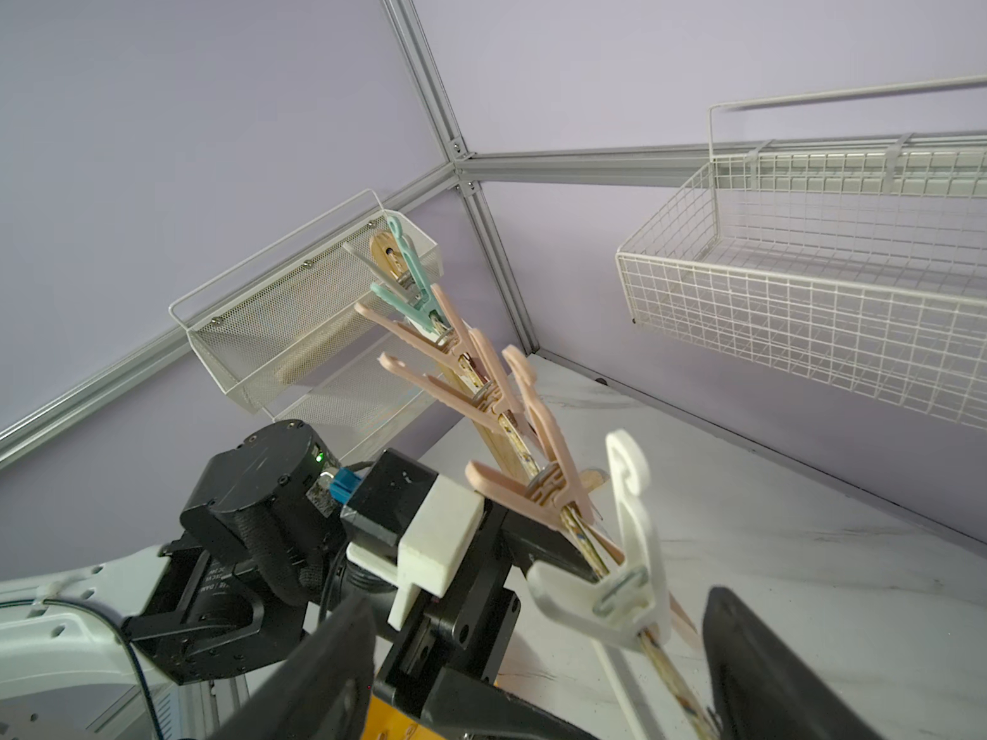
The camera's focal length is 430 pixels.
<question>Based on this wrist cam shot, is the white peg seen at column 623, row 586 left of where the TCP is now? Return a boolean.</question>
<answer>false</answer>
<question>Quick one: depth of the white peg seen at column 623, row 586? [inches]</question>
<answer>about 4.7 in</answer>
